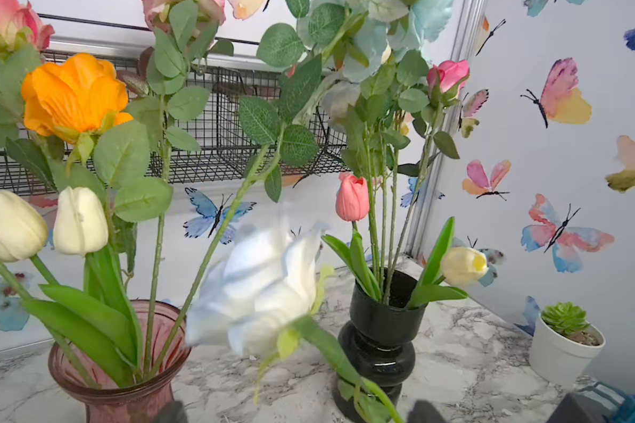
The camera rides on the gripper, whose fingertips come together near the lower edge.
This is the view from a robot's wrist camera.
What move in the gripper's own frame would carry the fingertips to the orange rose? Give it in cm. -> Left 16.2 cm, up 4.1 cm and forward 21.2 cm
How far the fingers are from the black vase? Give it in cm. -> 38.6 cm
